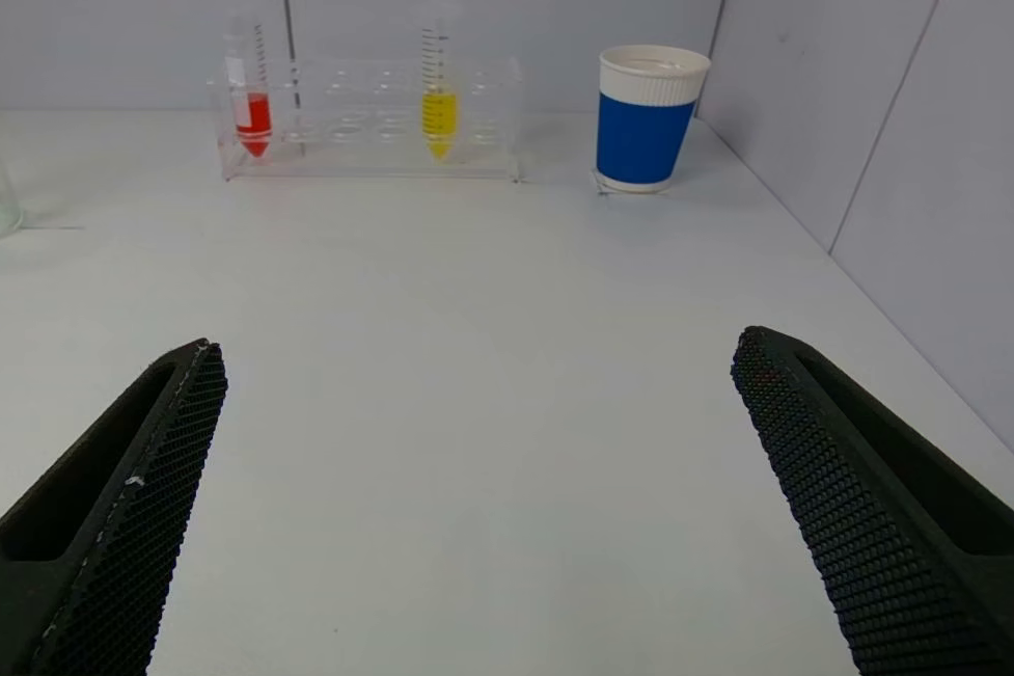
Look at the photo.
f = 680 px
To grasp the blue-and-white cup, what opening width is needed in cm? Digits only.
6.4
